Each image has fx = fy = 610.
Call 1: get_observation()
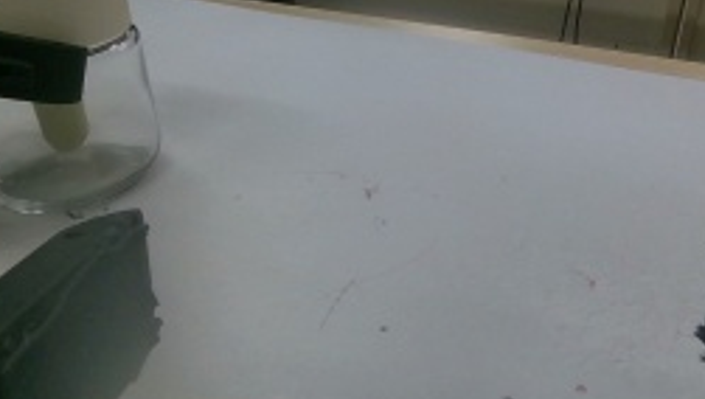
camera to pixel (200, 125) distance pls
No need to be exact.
35 cm

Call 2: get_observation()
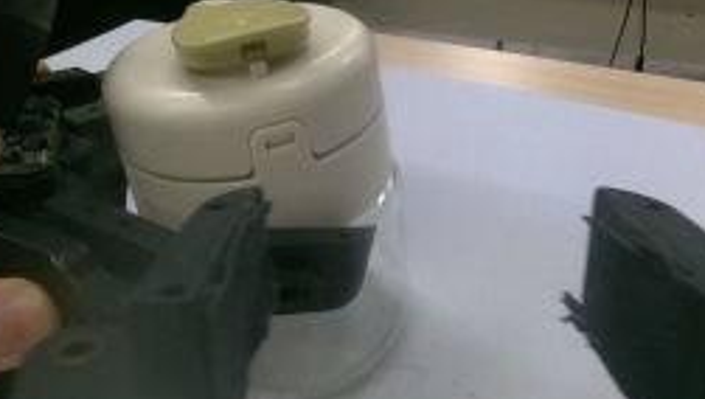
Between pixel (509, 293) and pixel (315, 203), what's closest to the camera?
Pixel (315, 203)

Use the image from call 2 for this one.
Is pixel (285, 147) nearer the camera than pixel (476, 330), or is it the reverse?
Pixel (285, 147)

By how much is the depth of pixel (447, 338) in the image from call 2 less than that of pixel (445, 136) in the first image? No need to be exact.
10 cm

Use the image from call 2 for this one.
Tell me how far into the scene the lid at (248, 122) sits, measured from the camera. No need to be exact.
15 cm

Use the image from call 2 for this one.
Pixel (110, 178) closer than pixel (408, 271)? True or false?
True

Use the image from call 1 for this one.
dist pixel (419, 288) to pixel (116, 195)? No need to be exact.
15 cm

